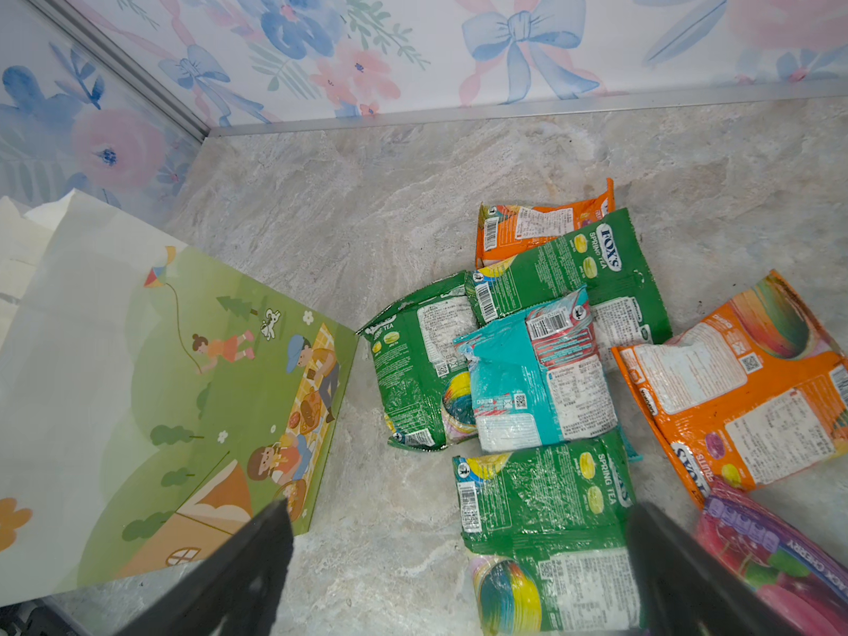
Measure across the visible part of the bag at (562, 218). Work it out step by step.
Real size ≈ 14.3 cm
Edge pixels: (477, 236), (615, 208)
Size in the image = √((615 - 477)² + (236 - 208)²) = 141 px
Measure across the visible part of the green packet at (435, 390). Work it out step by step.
Real size ≈ 15.1 cm
Edge pixels: (408, 294), (451, 443)
Size in the image = √((451 - 408)² + (443 - 294)²) = 155 px
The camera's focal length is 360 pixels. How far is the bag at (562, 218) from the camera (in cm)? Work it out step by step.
Depth = focal length × real size / size in the image = 360 × 14.3 / 141 = 36.5 cm
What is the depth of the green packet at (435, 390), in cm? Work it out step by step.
Depth = focal length × real size / size in the image = 360 × 15.1 / 155 = 35.1 cm
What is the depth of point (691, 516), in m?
0.285
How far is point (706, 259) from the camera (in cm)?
33.9
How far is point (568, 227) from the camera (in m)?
0.359
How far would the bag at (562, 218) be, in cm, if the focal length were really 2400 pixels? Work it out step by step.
Depth = focal length × real size / size in the image = 2400 × 14.3 / 141 = 243.4 cm
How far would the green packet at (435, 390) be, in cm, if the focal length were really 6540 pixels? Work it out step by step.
Depth = focal length × real size / size in the image = 6540 × 15.1 / 155 = 637.1 cm
